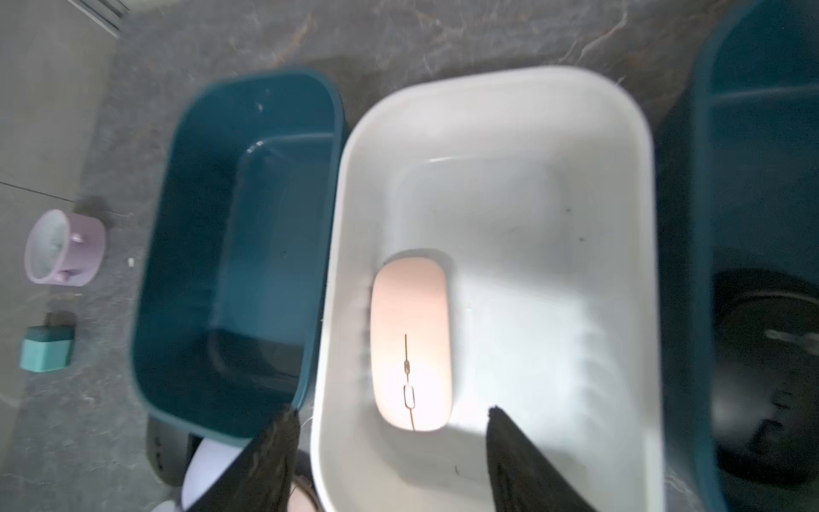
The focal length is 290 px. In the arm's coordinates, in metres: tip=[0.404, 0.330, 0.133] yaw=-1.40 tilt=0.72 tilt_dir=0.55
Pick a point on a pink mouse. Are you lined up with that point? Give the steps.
Pink mouse: pixel (412, 341)
Spot straight below the gripper: (440, 373)
Error right in the picture ≈ -0.017 m
Error up in the picture ≈ 0.017 m
Picture right, in the arm's axes = (cos(yaw), sin(yaw)) = (cos(-1.40), sin(-1.40)) = (0.170, -0.985)
Picture up, in the arm's axes = (-sin(yaw), cos(yaw)) = (0.985, 0.170)
Move = error right * picture right + error up * picture up = -0.017 * (0.170, -0.985) + 0.017 * (0.985, 0.170) = (0.014, 0.020) m
Target = tip + move = (0.404, 0.330) + (0.014, 0.020) = (0.418, 0.350) m
Length of the move = sqrt(0.014^2 + 0.020^2) = 0.024 m
Lined up (within 0.02 m)? 0.024 >= 0.02, so no
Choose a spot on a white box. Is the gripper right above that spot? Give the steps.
White box: pixel (488, 80)
Spot straight below the gripper: (440, 373)
Error right in the picture ≈ 0.036 m
Error up in the picture ≈ 0.147 m
Picture right, in the arm's axes = (cos(yaw), sin(yaw)) = (cos(-1.40), sin(-1.40)) = (0.170, -0.985)
Picture up, in the arm's axes = (-sin(yaw), cos(yaw)) = (0.985, 0.170)
Move = error right * picture right + error up * picture up = 0.036 * (0.170, -0.985) + 0.147 * (0.985, 0.170) = (0.151, -0.010) m
Target = tip + move = (0.404, 0.330) + (0.151, -0.010) = (0.555, 0.320) m
Length of the move = sqrt(0.151^2 + (-0.010)^2) = 0.151 m
Lined up (within 0.02 m)? 0.151 >= 0.02, so no
